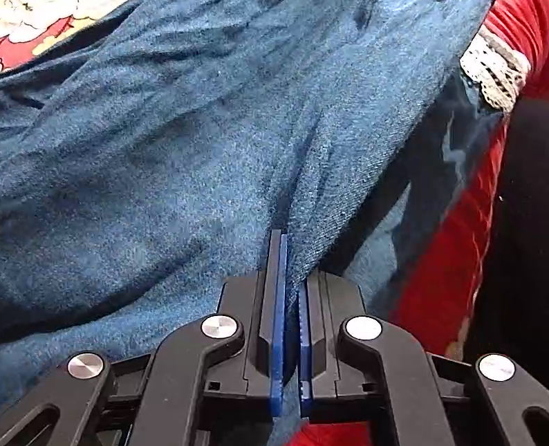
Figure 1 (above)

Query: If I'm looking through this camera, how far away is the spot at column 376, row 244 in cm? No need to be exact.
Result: About 16cm
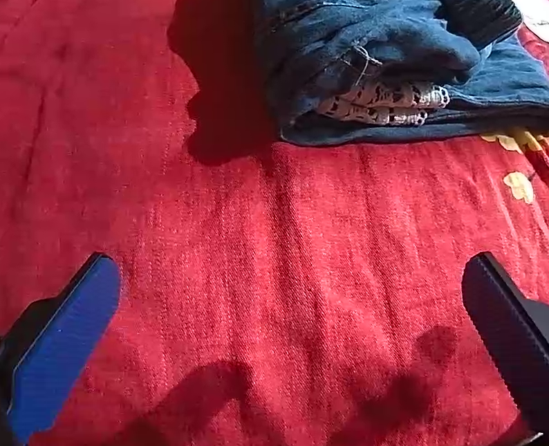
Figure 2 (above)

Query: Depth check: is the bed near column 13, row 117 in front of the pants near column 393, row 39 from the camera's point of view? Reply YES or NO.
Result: NO
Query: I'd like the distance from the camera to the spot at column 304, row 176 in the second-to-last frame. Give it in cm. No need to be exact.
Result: About 14cm
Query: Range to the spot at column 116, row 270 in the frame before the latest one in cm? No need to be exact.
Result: About 13cm
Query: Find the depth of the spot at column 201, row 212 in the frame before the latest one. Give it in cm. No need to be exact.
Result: About 14cm
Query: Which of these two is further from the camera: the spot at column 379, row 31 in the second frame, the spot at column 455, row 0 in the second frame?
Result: The spot at column 455, row 0 in the second frame
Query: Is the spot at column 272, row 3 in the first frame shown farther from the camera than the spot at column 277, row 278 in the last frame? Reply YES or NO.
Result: YES
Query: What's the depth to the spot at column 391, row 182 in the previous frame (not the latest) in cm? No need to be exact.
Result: About 17cm
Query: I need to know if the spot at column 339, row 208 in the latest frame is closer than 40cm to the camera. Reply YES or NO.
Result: YES
